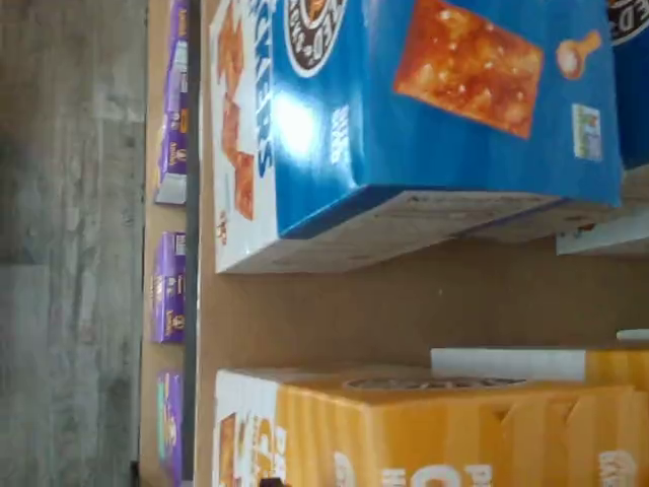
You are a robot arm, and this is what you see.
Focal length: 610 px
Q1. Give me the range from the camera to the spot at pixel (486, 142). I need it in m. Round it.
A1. 0.14 metres

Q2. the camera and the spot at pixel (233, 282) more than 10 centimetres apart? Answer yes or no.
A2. yes

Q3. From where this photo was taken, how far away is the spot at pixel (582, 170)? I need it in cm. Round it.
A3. 15 centimetres

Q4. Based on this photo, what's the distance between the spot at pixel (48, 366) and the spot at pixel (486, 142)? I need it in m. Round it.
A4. 0.96 metres

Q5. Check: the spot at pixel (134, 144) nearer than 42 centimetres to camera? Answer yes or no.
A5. no

